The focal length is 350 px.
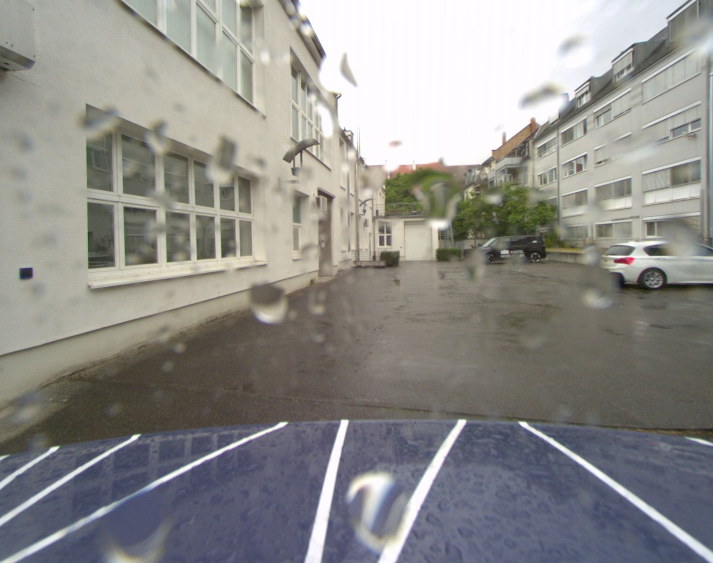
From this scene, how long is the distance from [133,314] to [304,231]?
25.2ft

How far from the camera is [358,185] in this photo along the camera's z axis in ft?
82.7

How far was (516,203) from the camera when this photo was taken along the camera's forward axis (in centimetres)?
3389

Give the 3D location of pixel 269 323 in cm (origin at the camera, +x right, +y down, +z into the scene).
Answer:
(-176, 81, 700)

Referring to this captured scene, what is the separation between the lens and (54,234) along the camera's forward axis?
140 inches

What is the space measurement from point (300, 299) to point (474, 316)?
4663 mm

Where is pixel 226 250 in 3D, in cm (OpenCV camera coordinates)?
(-371, -90, 972)

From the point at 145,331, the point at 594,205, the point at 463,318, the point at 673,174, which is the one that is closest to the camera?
the point at 145,331

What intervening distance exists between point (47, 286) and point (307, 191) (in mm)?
8633

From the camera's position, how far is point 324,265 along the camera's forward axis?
49.8ft

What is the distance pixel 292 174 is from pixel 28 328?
6421 mm

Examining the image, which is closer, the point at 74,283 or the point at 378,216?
the point at 74,283

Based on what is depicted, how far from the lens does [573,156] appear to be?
3159 centimetres

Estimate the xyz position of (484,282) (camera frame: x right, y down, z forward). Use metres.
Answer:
(5.03, -0.01, 14.00)

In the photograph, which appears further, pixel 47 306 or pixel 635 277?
pixel 635 277

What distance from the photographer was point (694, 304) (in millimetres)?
10397

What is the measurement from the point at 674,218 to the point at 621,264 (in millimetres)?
15747

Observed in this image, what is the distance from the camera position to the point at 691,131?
19.7 m

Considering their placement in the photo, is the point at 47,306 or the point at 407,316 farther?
the point at 407,316

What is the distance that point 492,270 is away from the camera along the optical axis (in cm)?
1908

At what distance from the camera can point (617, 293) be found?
10.8 m

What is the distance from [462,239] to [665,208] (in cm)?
2033

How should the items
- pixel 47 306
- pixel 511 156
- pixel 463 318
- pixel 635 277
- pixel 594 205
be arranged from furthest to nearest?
pixel 511 156 > pixel 594 205 > pixel 635 277 > pixel 463 318 > pixel 47 306
